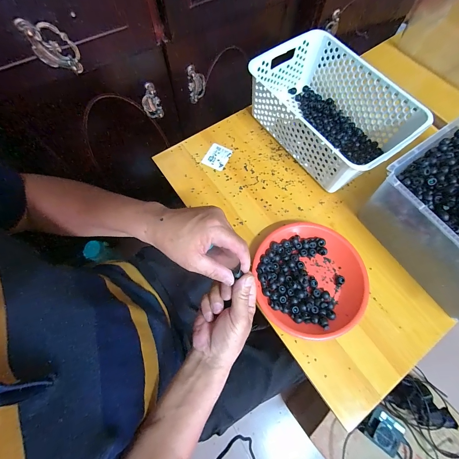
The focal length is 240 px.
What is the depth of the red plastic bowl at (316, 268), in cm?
41.6
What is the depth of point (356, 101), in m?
0.43
